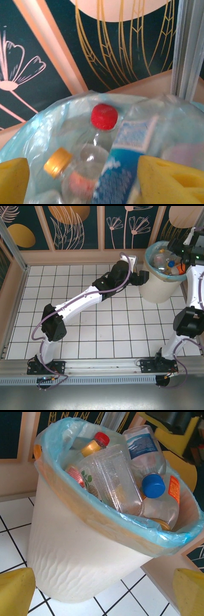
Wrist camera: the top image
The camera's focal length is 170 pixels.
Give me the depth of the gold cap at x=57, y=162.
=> 17 centimeters, roughly.
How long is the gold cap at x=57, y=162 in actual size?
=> Somewhere around 3 centimeters.
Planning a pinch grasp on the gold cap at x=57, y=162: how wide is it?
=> Probably around 2 centimeters.
